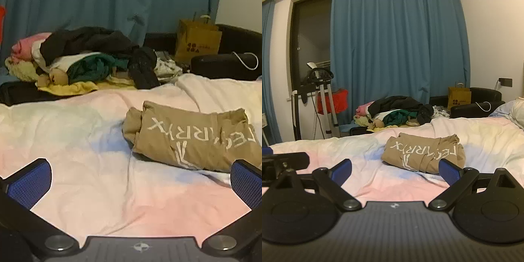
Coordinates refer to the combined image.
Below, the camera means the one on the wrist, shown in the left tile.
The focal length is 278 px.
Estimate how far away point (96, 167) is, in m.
0.520
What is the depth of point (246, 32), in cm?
174.9
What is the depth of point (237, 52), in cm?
175.1
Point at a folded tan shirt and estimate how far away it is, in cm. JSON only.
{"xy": [195, 137], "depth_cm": 55.6}
